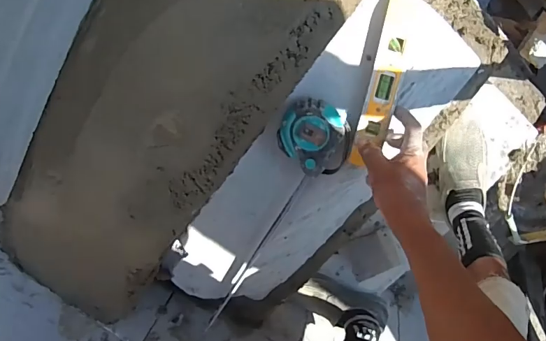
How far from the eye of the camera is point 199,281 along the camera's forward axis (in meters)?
0.710

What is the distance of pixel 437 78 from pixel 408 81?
0.057 metres

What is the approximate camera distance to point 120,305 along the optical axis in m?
0.630

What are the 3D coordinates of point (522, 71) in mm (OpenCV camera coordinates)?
(659, -252, 966)

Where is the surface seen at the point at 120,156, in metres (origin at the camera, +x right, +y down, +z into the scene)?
(-0.189, -0.017, 0.511)

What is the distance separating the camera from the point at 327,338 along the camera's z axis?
96.3 cm

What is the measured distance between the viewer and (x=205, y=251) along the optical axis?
27.17 inches

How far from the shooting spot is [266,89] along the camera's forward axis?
1.460 feet

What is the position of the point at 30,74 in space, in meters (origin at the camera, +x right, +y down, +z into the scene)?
(-0.277, -0.111, 0.428)

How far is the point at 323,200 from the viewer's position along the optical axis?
0.629m

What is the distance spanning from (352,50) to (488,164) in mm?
442

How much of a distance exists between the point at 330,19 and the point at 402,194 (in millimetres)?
198

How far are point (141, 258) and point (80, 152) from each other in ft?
0.555

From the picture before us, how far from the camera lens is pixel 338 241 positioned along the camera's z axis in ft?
2.455

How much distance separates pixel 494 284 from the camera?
1.834 feet

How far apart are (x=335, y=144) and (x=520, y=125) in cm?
47.0

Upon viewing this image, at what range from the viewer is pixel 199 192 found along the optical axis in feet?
1.660
